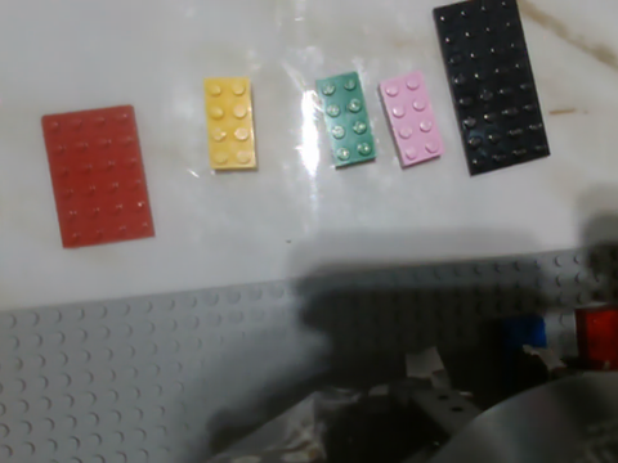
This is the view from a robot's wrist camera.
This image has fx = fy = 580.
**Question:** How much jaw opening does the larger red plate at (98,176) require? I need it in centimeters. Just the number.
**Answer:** 3.2

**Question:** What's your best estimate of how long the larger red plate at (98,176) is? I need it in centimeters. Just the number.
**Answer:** 4.8

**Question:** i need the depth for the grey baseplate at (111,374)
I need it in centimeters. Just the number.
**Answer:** 21.6

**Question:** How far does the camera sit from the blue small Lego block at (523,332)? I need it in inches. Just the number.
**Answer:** 8.8

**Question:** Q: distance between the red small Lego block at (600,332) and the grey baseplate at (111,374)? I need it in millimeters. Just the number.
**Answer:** 185

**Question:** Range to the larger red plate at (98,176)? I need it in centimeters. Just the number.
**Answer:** 21.1

